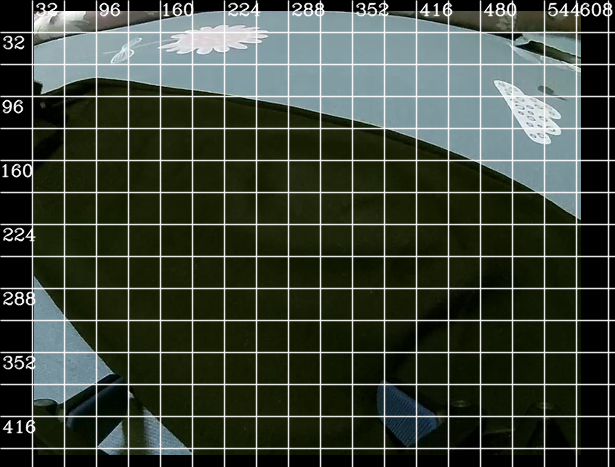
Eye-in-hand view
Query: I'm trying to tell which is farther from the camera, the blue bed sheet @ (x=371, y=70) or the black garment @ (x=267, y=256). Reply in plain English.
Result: The blue bed sheet.
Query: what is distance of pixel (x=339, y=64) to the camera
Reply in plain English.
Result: Its depth is about 0.386 metres.
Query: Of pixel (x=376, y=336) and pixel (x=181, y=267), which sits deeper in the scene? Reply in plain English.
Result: Pixel (x=181, y=267) lies farther out.
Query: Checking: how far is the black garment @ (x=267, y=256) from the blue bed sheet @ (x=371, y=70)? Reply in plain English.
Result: ~0.279 metres
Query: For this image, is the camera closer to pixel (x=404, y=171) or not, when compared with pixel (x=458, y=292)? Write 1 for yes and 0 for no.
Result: 0
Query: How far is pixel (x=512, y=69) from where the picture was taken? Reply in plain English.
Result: Depth: 0.434 metres.
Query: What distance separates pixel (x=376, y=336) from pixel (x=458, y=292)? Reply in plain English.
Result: 0.047 metres or so.
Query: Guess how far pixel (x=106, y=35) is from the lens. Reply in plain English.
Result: Estimated at 0.603 metres.
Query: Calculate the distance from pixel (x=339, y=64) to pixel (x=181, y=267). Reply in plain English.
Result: That's roughly 0.300 metres.
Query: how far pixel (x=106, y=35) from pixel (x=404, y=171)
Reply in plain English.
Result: Best guess: 0.669 metres.
